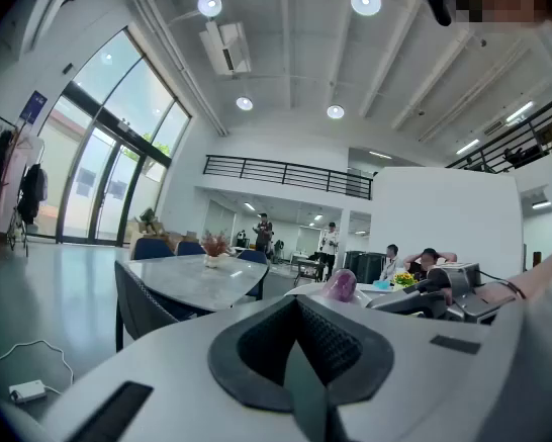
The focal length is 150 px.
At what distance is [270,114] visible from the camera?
5520 millimetres

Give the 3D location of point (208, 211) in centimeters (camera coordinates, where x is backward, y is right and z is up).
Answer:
(-624.4, -282.7, 38.1)

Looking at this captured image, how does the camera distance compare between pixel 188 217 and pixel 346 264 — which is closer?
pixel 346 264

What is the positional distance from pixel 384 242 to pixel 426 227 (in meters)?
1.40

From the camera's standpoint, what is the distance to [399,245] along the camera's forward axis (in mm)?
2968

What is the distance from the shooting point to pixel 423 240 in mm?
2317

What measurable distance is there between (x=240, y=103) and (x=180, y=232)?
4669mm

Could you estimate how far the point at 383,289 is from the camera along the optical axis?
102.8 cm

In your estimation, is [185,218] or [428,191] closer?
[428,191]

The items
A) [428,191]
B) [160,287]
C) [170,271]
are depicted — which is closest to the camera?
[160,287]

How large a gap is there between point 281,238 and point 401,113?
768.9 centimetres

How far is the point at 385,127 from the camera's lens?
4849 millimetres

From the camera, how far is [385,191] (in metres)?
3.87

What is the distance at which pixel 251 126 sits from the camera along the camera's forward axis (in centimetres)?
556.6

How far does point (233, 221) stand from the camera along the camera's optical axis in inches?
323.24

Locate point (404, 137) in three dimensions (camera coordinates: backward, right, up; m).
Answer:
(-4.694, 5.364, 3.624)

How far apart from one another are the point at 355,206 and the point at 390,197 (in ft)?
3.79

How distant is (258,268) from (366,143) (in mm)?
6114

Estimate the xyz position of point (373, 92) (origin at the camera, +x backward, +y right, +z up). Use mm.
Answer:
(-3532, 3077, 4265)

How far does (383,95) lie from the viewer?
3576 mm

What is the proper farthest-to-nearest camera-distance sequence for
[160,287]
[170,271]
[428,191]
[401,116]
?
[401,116] > [428,191] > [170,271] > [160,287]

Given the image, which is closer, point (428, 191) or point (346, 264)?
point (428, 191)

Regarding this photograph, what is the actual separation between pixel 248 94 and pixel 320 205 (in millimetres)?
4954
